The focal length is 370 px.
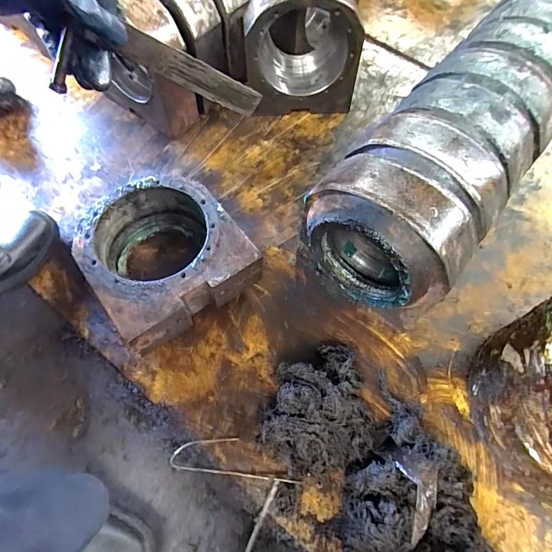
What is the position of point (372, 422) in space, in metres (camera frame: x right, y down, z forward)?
(0.140, 0.213, 0.546)

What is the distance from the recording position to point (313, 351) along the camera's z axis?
1.996 feet

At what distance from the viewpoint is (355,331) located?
2.048 ft

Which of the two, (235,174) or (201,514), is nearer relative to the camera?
(201,514)

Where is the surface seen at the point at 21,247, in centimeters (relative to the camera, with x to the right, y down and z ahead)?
(-42.0, -4.8, 61.9)

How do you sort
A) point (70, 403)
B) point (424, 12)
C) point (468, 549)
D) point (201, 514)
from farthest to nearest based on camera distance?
1. point (424, 12)
2. point (70, 403)
3. point (201, 514)
4. point (468, 549)

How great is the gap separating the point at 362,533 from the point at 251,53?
81.2 centimetres

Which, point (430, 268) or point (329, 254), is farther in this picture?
point (329, 254)

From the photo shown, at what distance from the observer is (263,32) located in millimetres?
695

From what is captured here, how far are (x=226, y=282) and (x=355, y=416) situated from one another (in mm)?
269

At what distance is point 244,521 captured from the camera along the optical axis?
0.50 m

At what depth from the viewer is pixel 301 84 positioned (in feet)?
2.72

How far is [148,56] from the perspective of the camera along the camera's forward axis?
440 millimetres

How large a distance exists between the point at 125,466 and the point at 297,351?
29.7 cm

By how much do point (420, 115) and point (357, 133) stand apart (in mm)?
325

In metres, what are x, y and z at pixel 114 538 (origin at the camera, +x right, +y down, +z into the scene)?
(-0.198, 0.321, 0.458)

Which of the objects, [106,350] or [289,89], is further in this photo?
[289,89]

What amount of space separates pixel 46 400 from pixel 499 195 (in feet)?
2.36

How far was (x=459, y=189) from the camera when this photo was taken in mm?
474

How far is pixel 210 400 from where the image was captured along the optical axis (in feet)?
1.86

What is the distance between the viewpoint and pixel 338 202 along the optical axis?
482 mm

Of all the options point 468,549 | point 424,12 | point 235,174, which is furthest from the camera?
point 424,12

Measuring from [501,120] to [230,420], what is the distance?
1.880 feet
